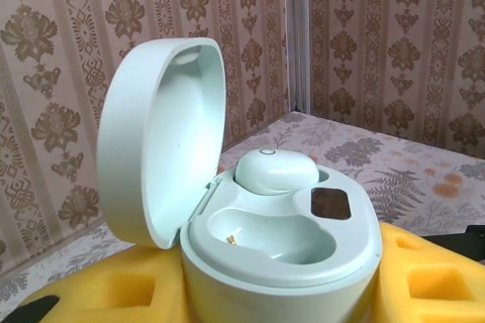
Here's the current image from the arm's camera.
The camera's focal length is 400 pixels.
Prompt: With x counting up from the image's left edge, would assigning the earbud located at x=267, y=172's x to the lid located at x=164, y=109 by mistake give an x that is too large or too small?
Response: too large

Prompt: To crop this photo so the earbud located at x=267, y=172 stays in but the lid located at x=164, y=109 is cut off, which side should I trim from, right or left?
Response: left

Prompt: In a coordinate system for this image where y increases upward, would the lid located at x=164, y=109 get a lower y value than the earbud located at x=267, y=172?
Response: no

